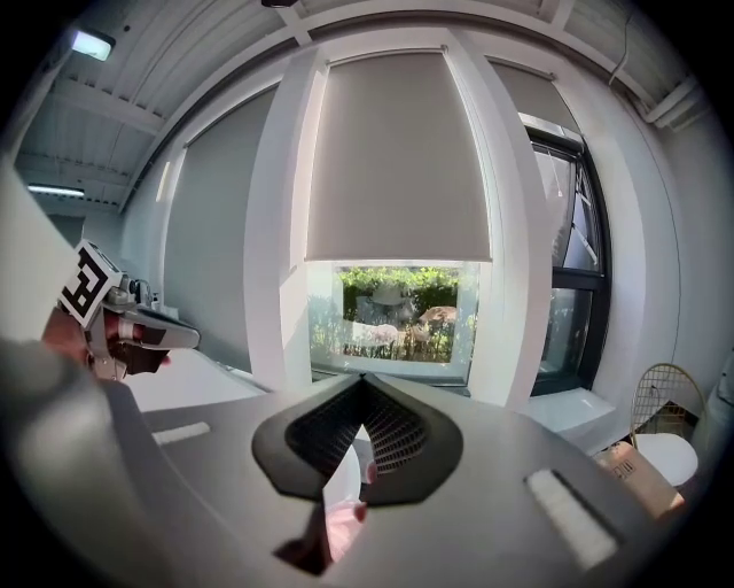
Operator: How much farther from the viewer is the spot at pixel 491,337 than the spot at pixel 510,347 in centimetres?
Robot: 14.1 cm
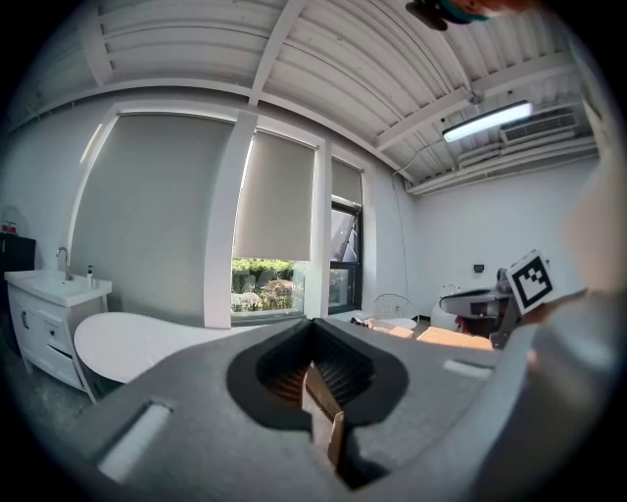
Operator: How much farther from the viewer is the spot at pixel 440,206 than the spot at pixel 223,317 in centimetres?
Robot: 131.0 cm
